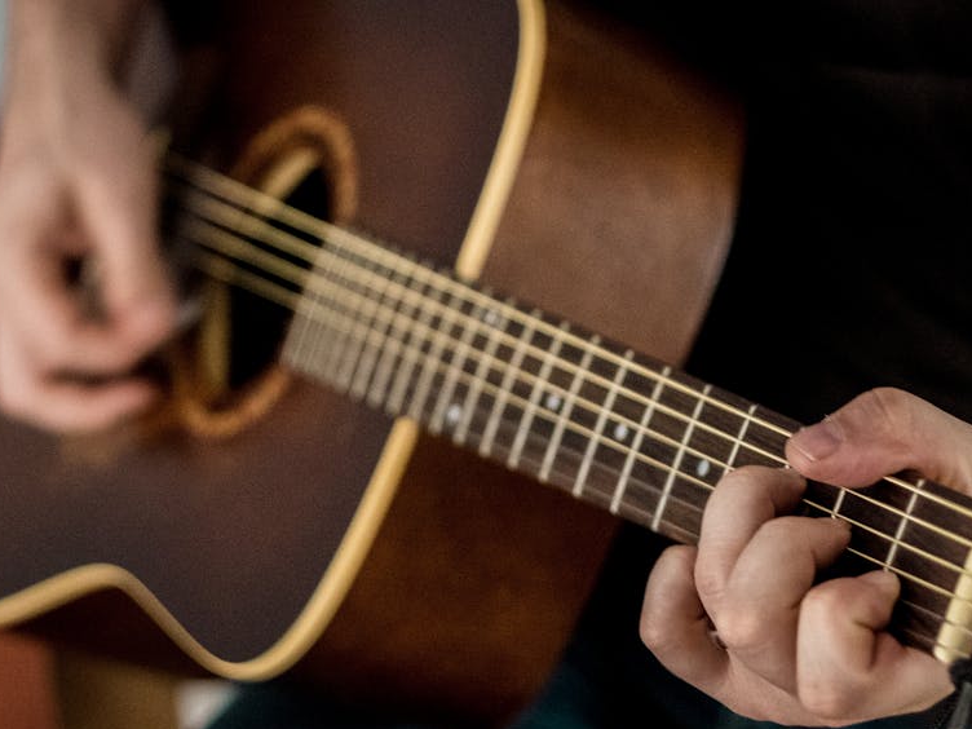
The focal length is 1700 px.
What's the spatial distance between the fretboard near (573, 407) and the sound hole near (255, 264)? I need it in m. Around 0.247 m, point to point.
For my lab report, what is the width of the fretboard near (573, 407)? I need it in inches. 1.8 in or so.
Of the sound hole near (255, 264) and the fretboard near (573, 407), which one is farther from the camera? The sound hole, it's more distant.
